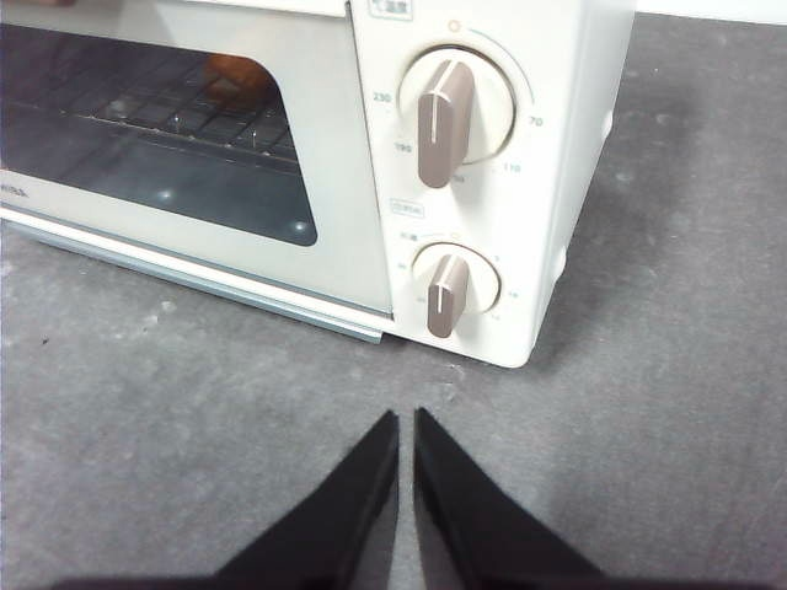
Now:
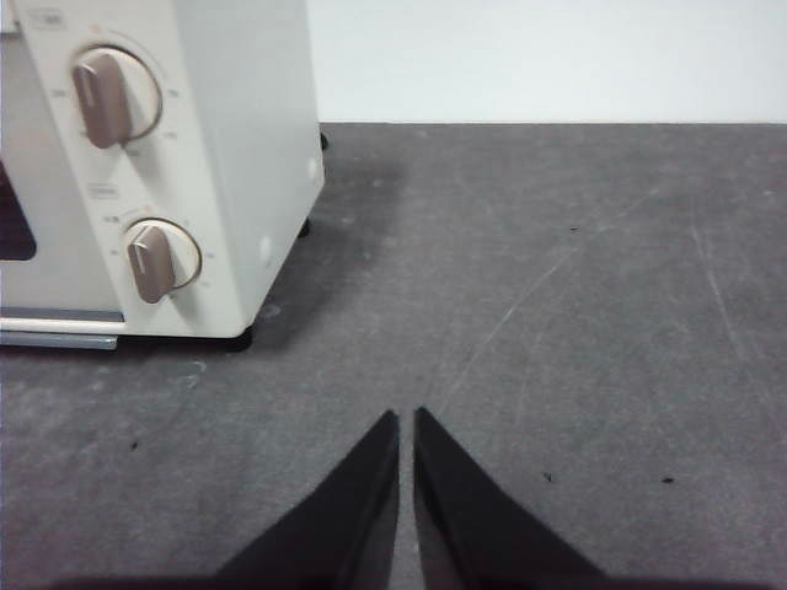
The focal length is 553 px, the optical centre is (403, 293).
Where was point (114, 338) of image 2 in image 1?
[379, 334]
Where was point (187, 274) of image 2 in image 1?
[480, 305]
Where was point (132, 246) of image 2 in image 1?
[435, 286]
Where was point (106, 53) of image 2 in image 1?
[460, 59]
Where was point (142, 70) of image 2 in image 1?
[500, 84]
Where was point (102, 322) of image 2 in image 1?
[369, 315]
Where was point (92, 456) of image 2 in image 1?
hidden
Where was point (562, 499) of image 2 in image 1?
out of view
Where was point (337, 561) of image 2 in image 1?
on the gripper
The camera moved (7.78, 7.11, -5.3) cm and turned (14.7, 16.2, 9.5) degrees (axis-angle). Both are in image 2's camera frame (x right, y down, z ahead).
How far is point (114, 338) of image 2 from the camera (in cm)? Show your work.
Match in image 1: (379, 334)
Lens distortion: small
Without the rotation = (379, 334) rotated by (-14.7, -16.2, -9.5) degrees = (231, 507)
Disparity in y = 507 - 338 = 169 px
Pixels from centre = 507 - 293 = 214 px
Depth = (focal length · move down - pixels from centre · move ahead) / disparity = (553 · 7.11 - 214 · (-5.3)) / 169 = (3931.83 - (-1134.2)) / 169 = 5066.03 / 169 = 30.0 cm
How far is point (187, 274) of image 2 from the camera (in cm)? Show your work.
Match in image 1: (480, 305)
Lens distortion: small
Without the rotation = (480, 305) rotated by (-14.7, -16.2, -9.5) degrees = (336, 451)
Disparity in y = 451 - 274 = 177 px
Pixels from centre = 451 - 293 = 158 px
Depth = (focal length · move down - pixels from centre · move ahead) / disparity = (553 · 7.11 - 158 · (-5.3)) / 177 = (3931.83 - (-837.4)) / 177 = 4769.23 / 177 = 26.9 cm
